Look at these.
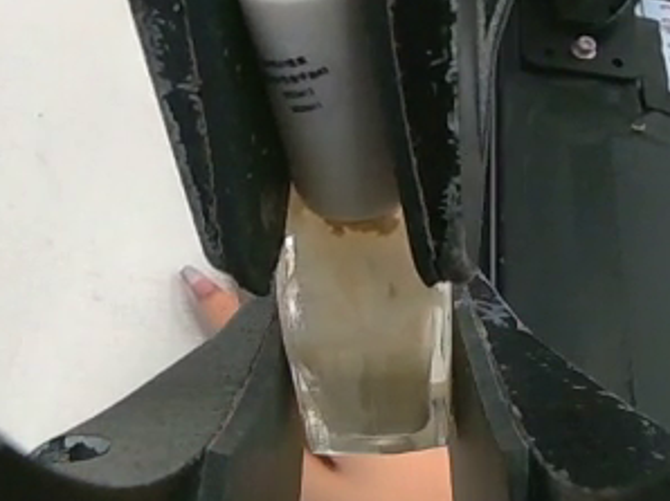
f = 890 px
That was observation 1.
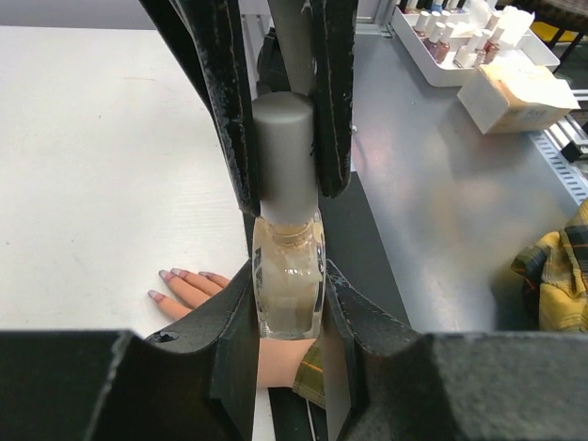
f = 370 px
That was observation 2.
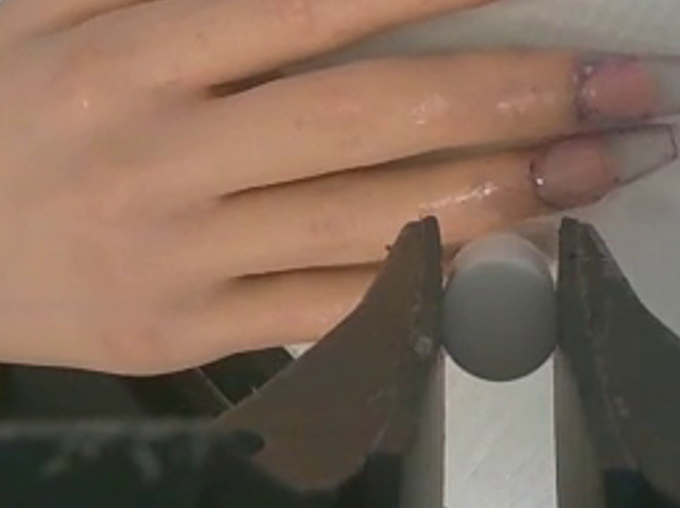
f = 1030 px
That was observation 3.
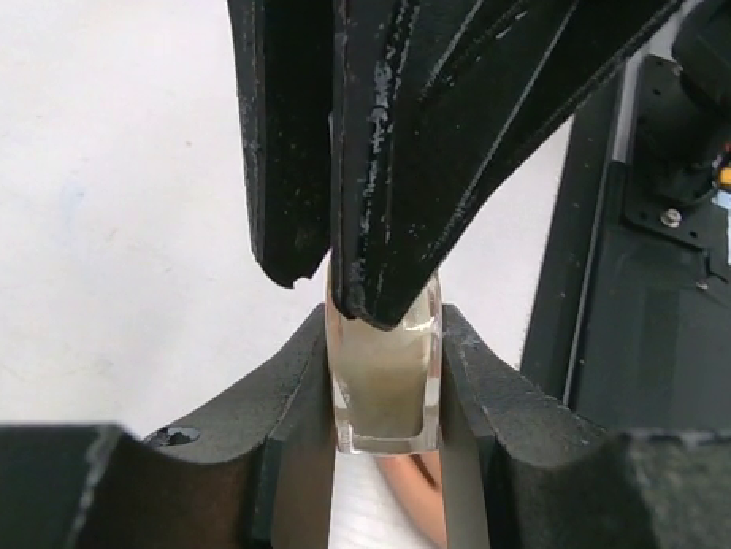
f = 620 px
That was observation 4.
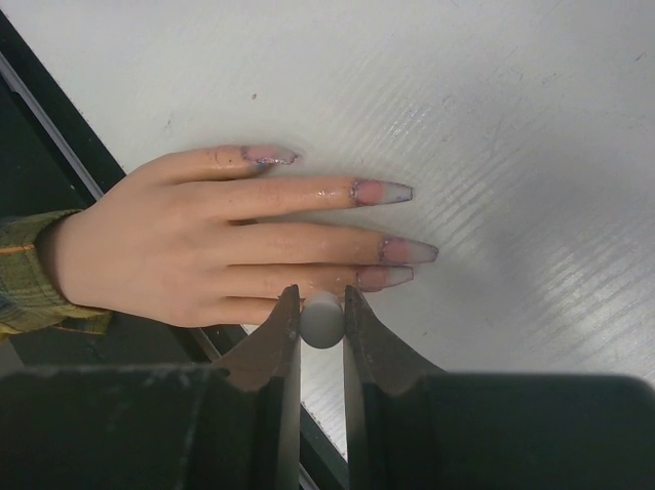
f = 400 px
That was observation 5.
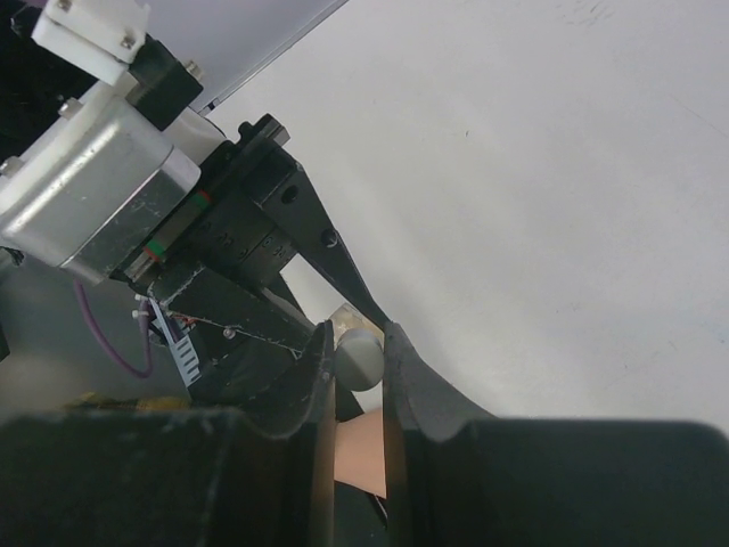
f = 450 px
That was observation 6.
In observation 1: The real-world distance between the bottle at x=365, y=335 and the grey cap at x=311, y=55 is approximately 0.041 metres.
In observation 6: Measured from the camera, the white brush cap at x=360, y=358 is 0.120 metres away.
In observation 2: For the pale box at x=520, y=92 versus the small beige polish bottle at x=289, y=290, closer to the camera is the small beige polish bottle.
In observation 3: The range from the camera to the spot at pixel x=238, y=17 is 0.181 metres.
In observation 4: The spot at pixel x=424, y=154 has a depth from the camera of 0.086 metres.
